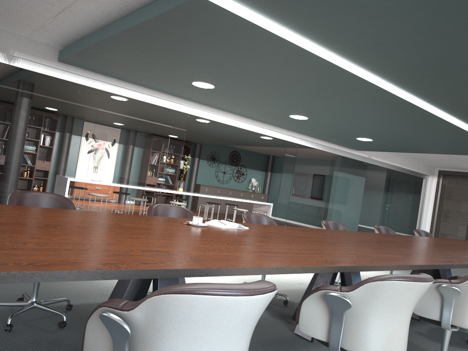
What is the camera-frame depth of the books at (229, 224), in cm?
289.3
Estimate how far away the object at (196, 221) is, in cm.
267.0
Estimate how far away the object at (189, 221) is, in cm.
264.1
